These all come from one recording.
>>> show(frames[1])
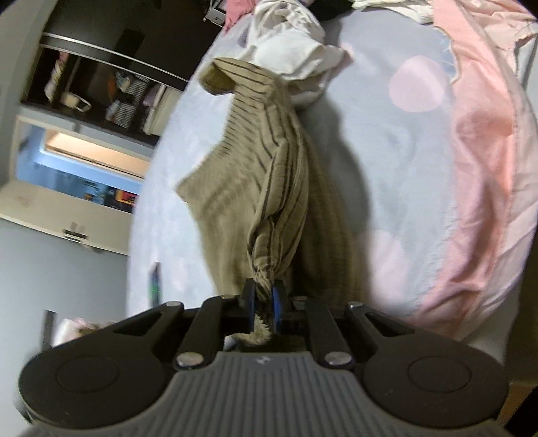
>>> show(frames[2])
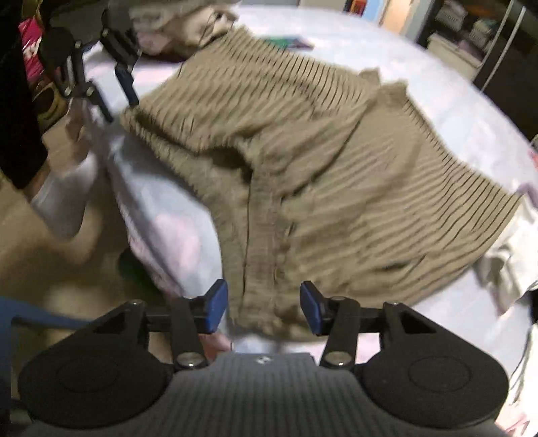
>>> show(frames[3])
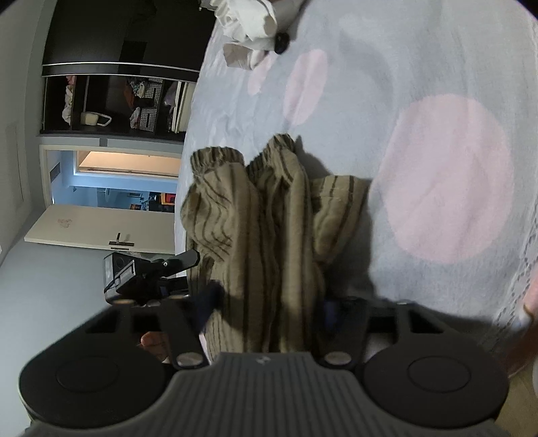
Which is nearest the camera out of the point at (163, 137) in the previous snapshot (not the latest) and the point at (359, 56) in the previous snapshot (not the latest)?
Looking at the point at (163, 137) in the previous snapshot (not the latest) and the point at (359, 56) in the previous snapshot (not the latest), what sits nearer the lens is the point at (163, 137) in the previous snapshot (not the latest).
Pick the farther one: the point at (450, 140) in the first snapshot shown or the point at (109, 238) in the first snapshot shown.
Of the two, the point at (450, 140) in the first snapshot shown and the point at (109, 238) in the first snapshot shown, the farther is the point at (109, 238) in the first snapshot shown.
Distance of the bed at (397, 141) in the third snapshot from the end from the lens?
In camera coordinates, the bed at (397, 141) in the third snapshot from the end has a depth of 20.7 cm.
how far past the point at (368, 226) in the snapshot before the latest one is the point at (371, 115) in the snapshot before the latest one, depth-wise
Relative to the camera, the point at (371, 115) in the snapshot before the latest one is deeper than the point at (368, 226) in the snapshot before the latest one by 9.4 cm.
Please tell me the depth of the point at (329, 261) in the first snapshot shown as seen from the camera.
From the look of it, the point at (329, 261) in the first snapshot shown is 19.2 cm from the camera.
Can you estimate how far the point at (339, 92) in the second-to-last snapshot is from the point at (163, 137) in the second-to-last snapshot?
The point at (339, 92) in the second-to-last snapshot lies at a distance from the point at (163, 137) in the second-to-last snapshot of about 25.8 cm.
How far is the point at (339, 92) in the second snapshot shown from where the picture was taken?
The depth at the point at (339, 92) in the second snapshot shown is 32.9 cm.
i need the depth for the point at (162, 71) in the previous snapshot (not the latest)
The range from the camera to the point at (162, 71) in the previous snapshot (not the latest) is 37.5 cm.
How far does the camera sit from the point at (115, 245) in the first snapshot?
The distance between the lens and the point at (115, 245) in the first snapshot is 221.4 cm.
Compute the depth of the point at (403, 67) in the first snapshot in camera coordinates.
The distance between the lens and the point at (403, 67) in the first snapshot is 20.8 cm.
